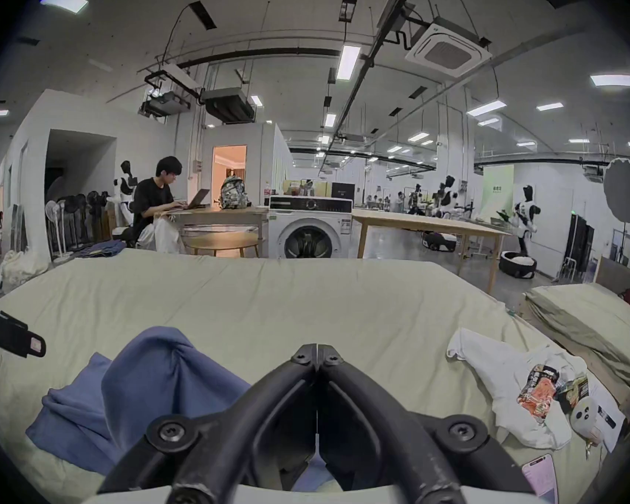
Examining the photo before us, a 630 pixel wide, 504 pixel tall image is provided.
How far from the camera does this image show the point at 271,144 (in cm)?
577.0

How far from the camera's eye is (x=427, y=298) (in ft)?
1.989

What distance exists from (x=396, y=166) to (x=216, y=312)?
28.080 ft

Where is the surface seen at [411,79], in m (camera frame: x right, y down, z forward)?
(3.177, -5.684, 4.899)

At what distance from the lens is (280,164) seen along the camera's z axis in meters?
7.098

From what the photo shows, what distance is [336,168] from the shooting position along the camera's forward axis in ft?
26.108

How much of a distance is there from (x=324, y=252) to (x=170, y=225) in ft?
4.198

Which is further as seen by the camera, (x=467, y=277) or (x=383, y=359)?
(x=467, y=277)

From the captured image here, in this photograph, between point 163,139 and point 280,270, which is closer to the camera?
point 280,270

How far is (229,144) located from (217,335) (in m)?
6.774

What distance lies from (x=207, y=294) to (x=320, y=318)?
0.345 m

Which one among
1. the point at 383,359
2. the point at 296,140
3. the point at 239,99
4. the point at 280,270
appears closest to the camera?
the point at 383,359

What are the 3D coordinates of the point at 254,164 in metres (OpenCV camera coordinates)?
(-1.821, -2.667, 5.866)

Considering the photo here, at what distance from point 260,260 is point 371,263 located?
1.621ft

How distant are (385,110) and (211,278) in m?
9.750

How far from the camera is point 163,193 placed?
1.490 m

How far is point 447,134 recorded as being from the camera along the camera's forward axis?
196.90 inches

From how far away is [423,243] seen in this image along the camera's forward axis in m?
4.105

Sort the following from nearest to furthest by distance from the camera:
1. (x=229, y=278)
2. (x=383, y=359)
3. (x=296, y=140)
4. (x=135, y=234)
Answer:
(x=383, y=359) → (x=229, y=278) → (x=135, y=234) → (x=296, y=140)

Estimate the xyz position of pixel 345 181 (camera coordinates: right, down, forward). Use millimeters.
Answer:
(1205, -2783, 7981)

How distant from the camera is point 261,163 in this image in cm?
588.2

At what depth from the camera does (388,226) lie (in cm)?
149.2

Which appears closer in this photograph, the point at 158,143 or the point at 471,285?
the point at 471,285
